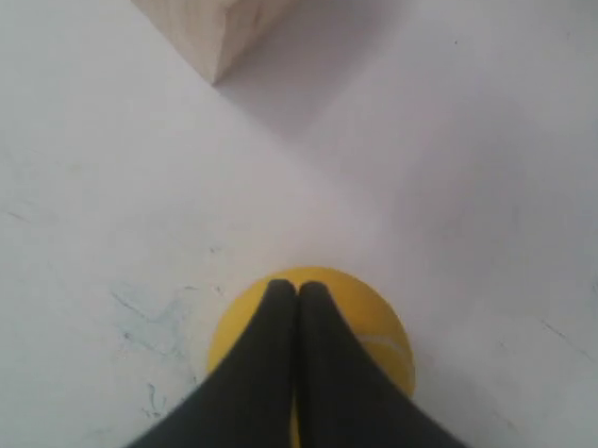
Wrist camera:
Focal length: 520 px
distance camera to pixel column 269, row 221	18.5 cm
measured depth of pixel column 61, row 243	16.9 cm
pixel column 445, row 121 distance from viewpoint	20.2 cm
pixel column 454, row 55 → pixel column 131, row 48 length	12.1 cm
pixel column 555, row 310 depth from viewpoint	20.9 cm
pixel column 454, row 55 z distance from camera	20.5 cm
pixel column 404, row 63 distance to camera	20.0 cm
